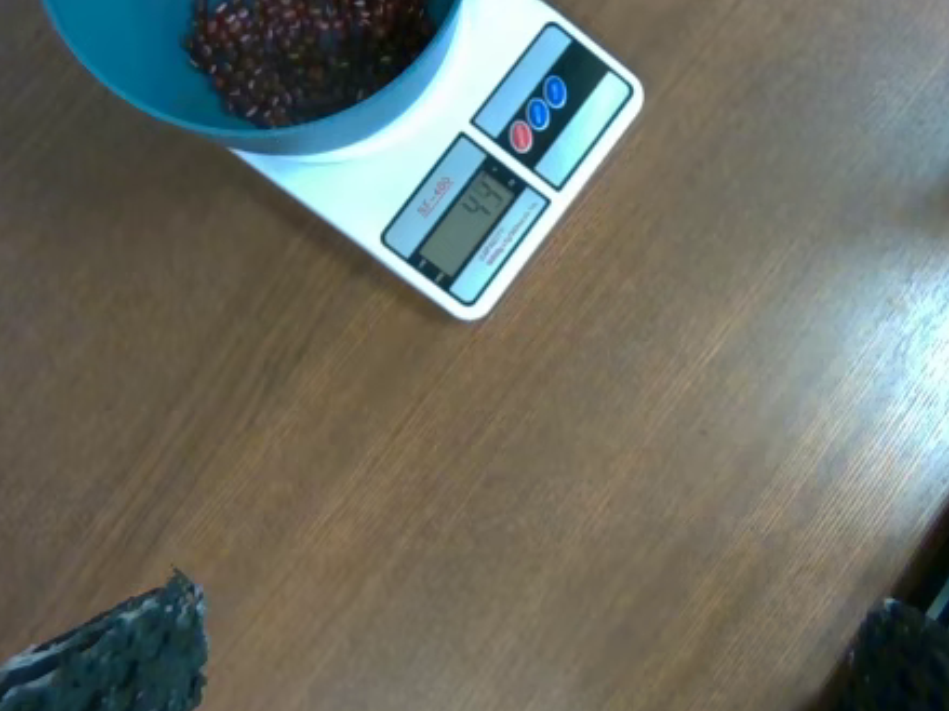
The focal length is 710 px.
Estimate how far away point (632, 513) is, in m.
0.355
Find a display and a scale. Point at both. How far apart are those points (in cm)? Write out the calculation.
Display: pixel (457, 236), depth ≈ 34.3 cm
Scale: pixel (450, 191), depth ≈ 34.3 cm
Difference in the image plane ≈ 2.2 cm
Depth difference = 34.3 - 34.3 = 0.0 cm
Total distance = sqrt(difference in the image plane^2 + depth difference^2) = sqrt(2.2^2 + 0.0^2) = 2.2 cm
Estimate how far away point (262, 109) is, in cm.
32.1
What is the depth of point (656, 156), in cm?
37.1
